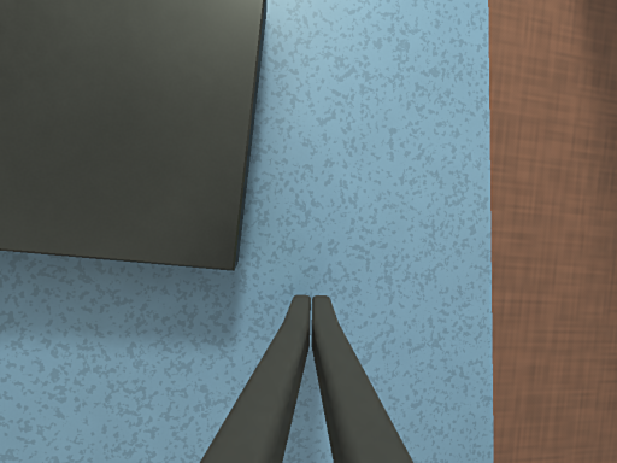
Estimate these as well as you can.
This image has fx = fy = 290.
what depth is the point at 130,124 at
I need it in cm. No need to be exact. Answer in a sentence. The point at 130,124 appears at a camera distance of 10 centimetres.
Give the 3D distance separating the point at 130,124 and the point at 474,48. I need it in cm. No need to be exact. Answer in a sentence. A straight line from the point at 130,124 to the point at 474,48 would be 17 centimetres long.
Need depth of the box at 128,128 from the camera. I need it in cm. No need to be exact. Answer in a sentence. The camera is separated from the box at 128,128 by 10 centimetres.
Q: distance between the box at 128,128 and the point at 539,353, in cm? No need to be exact. Answer in a sentence. The distance separating the box at 128,128 and the point at 539,353 is roughly 23 centimetres.
Report the depth value at the point at 347,122. I need it in cm. No need to be exact. Answer in a sentence. The picture puts the point at 347,122 at a depth of 14 centimetres.
In this picture, how far from the camera is the point at 465,345, in cm? No need to be exact. Answer in a sentence. The point at 465,345 sits 16 centimetres from the camera.
Using depth, how far is the point at 406,414 from the point at 571,19, in cm? No need to be exact. Answer in a sentence. Measured in 3D, the distance from the point at 406,414 to the point at 571,19 is 23 centimetres.
how about the point at 406,414, is it farther than 22 centimetres from the camera nope
